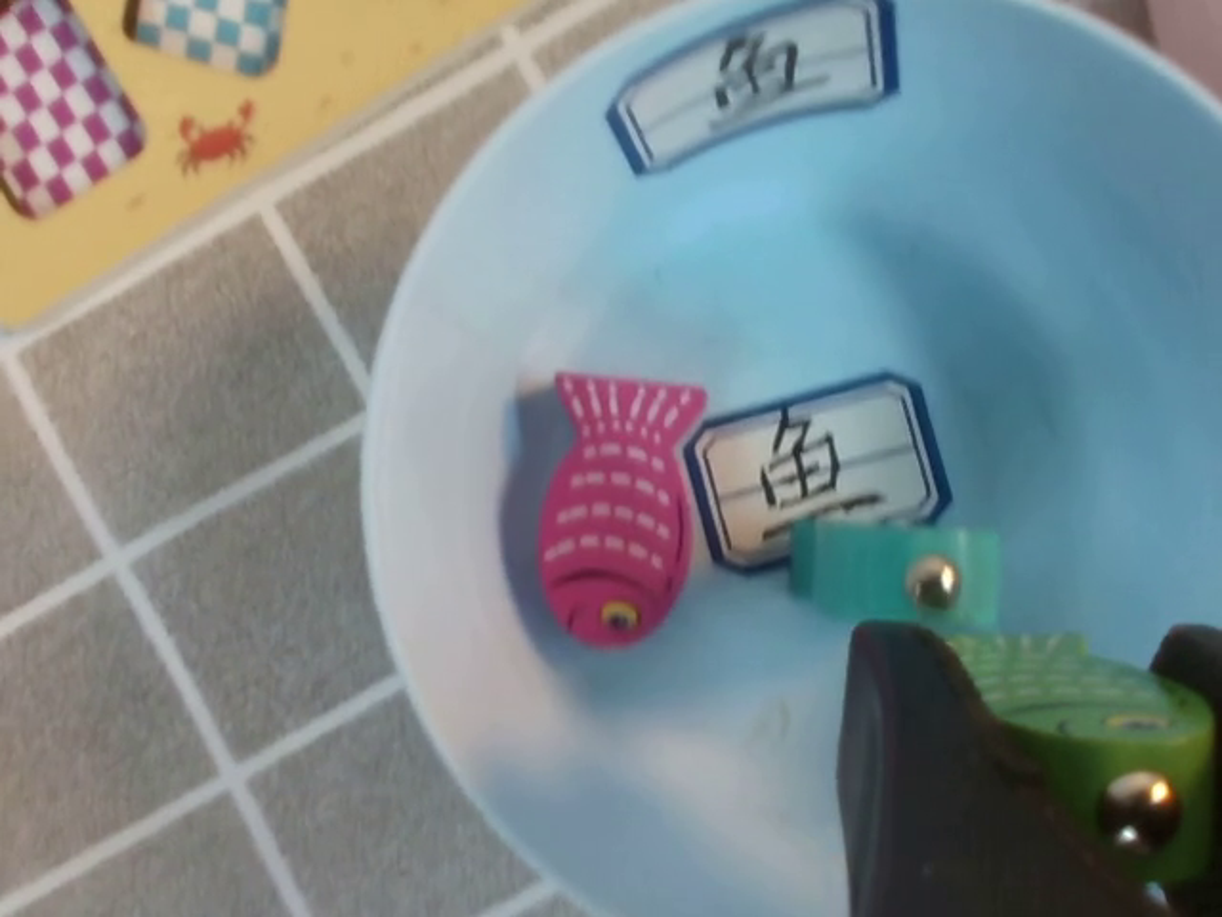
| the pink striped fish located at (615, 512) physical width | 2 centimeters |
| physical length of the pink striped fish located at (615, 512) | 4 centimeters |
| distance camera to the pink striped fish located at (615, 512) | 17 centimeters |
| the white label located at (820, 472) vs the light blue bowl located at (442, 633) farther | the white label |
